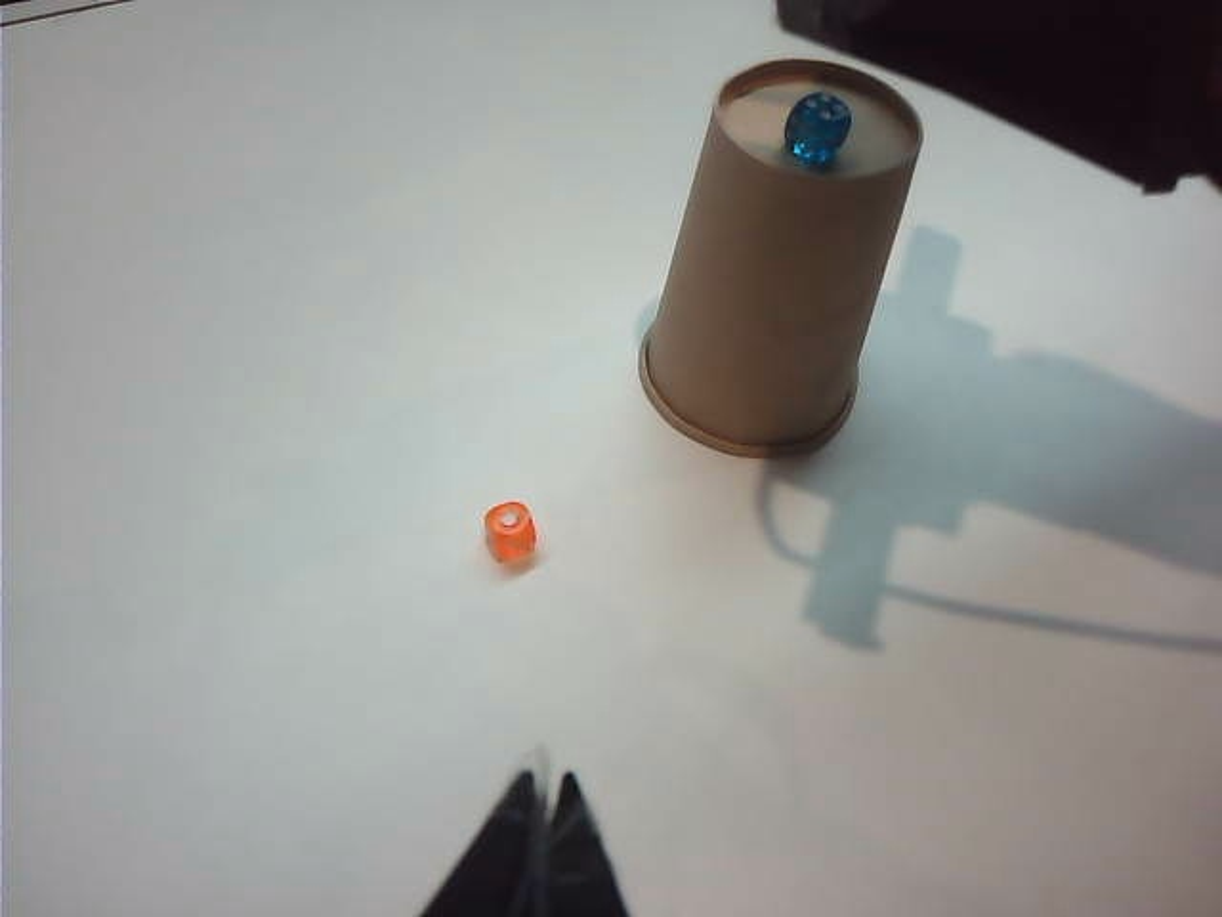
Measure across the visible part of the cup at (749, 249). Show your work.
Physical size ≈ 5.7 cm
Endpoints: (679, 231), (880, 284)
Size in the image = sqrt((880 - 679)^2 + (284 - 231)^2) = 208 px
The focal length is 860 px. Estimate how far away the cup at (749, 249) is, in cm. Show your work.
Distance from the camera = focal length * physical size / size in the image = 860 * 5.7 / 208 = 23.6 cm
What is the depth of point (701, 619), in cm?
23.4
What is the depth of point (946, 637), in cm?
23.8
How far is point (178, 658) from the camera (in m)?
0.217
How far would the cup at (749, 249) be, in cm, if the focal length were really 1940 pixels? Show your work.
Distance from the camera = focal length * physical size / size in the image = 1940 * 5.7 / 208 = 53.2 cm
